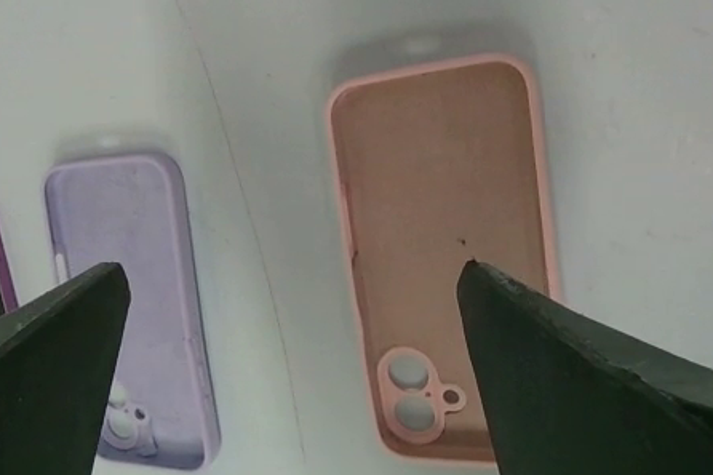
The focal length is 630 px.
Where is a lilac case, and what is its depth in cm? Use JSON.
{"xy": [117, 208], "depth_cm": 29.4}
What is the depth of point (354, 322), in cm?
25.5
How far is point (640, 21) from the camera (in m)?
0.20
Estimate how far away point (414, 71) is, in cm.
22.5
